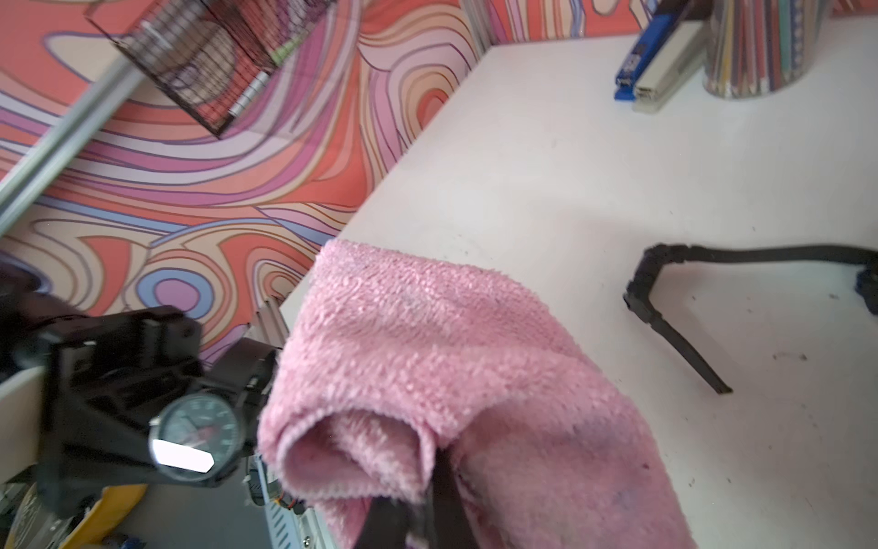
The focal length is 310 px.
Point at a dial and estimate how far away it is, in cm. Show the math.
Position in the image: (196, 435)
Edge pixels: (173, 401), (216, 473)
Size in the image = √((216 − 173)² + (473 − 401)²) = 84 px
Real size ≈ 4.3 cm
Distance from the camera = focal length × real size / size in the image = 310 × 4.3 / 84 = 15.9 cm
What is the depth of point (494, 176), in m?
0.491
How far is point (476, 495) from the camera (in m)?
0.087
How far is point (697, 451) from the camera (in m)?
0.233
